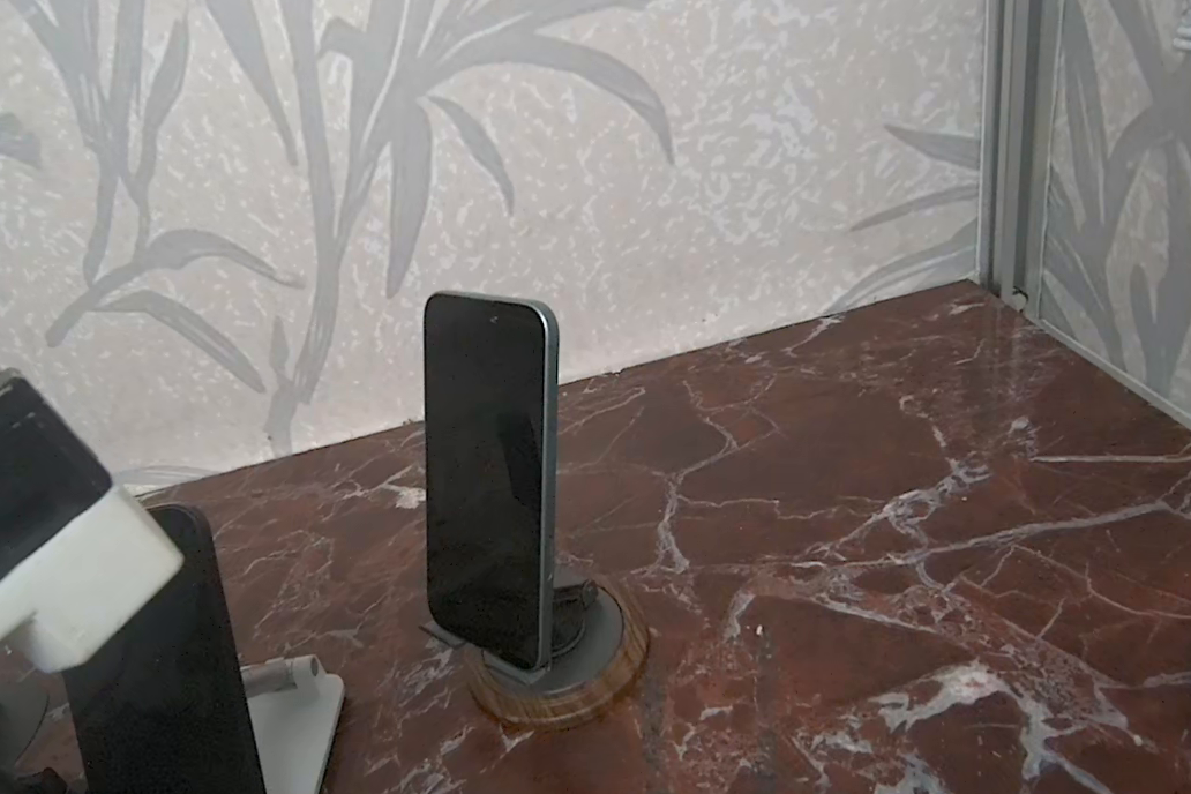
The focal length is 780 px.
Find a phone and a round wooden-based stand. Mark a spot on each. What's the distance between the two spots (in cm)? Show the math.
Phone: pixel (492, 337), depth: about 31.2 cm
Round wooden-based stand: pixel (553, 703), depth: about 35.7 cm
Gap across the image: about 15.5 cm
Depth gap = 35.7 - 31.2 = 4.5 cm
Total distance = sqrt(gap across the image^2 + depth gap^2) = sqrt(15.5^2 + 4.5^2) = 16.1 cm
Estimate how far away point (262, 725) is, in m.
0.386
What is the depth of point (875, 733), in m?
0.314
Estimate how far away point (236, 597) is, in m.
0.500
